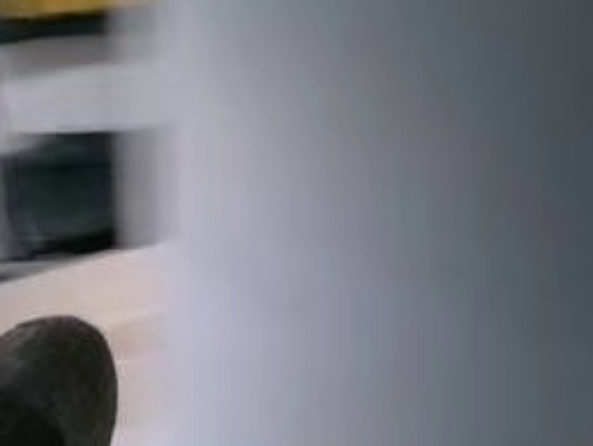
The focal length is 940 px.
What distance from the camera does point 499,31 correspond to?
0.038 meters

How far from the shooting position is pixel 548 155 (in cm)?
4.3

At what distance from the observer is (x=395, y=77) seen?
0.134ft

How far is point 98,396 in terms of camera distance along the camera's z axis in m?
0.091

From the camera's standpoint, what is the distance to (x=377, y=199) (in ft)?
0.145

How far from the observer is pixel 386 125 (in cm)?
4.2

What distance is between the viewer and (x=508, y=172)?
0.140ft

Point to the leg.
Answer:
(501, 276)

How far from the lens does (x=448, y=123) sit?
0.041 m
